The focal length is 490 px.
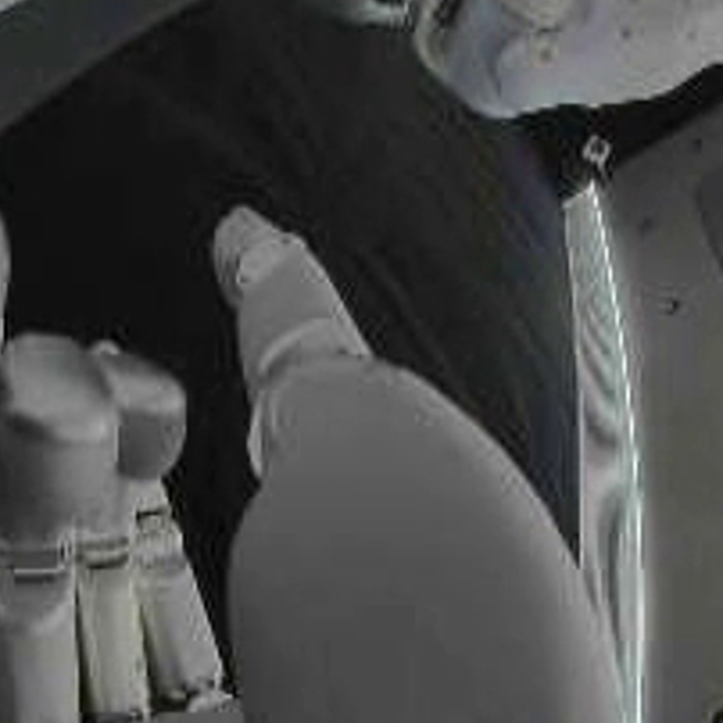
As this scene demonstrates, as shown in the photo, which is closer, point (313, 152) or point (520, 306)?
point (313, 152)

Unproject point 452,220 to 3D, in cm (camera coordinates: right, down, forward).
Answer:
(30.0, -36.1, 155.1)

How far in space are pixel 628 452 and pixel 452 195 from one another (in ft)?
3.44

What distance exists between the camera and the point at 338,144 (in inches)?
45.80

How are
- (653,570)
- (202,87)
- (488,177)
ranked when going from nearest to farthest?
(202,87), (653,570), (488,177)

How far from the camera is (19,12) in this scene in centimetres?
19.1

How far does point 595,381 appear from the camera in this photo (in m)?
2.12

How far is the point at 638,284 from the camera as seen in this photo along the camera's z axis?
2224mm

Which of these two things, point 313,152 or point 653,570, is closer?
point 313,152

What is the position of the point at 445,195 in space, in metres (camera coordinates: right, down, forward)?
(0.282, -0.428, 1.558)

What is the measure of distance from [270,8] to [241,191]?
53.4 cm

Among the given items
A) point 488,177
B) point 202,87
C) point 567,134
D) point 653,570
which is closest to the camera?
point 202,87

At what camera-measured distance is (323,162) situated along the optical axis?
110.0cm

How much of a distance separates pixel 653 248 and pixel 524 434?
1321 mm

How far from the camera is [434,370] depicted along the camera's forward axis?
122.9 centimetres

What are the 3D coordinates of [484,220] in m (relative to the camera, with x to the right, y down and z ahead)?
(0.463, -0.415, 1.773)

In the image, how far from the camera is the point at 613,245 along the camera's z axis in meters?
2.50

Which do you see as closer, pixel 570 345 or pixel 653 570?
pixel 653 570

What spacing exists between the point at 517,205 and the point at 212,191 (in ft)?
5.49

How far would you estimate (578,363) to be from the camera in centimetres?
226.1

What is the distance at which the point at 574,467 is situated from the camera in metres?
1.94

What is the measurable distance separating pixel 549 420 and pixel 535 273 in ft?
1.81

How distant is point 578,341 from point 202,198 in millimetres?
2039
